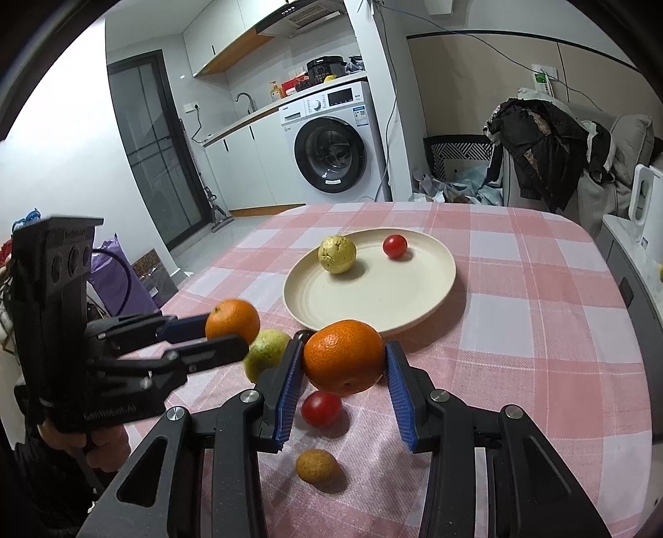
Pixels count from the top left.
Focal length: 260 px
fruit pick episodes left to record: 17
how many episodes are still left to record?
17 episodes
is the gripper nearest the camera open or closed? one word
Open
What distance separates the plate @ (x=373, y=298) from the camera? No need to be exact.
27 centimeters
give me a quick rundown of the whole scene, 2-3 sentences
A gripper with blue-padded jaws is over a table with a pink and white checked cloth, with fruit and tomatoes on the cloth and on a cream plate. A second hand-held gripper is on the left, with a person's hand visible behind it. In the background there's a kitchen area with a front-loading washing machine, white cabinets, a dark-framed door, and a grey seat with clothes piled on it.
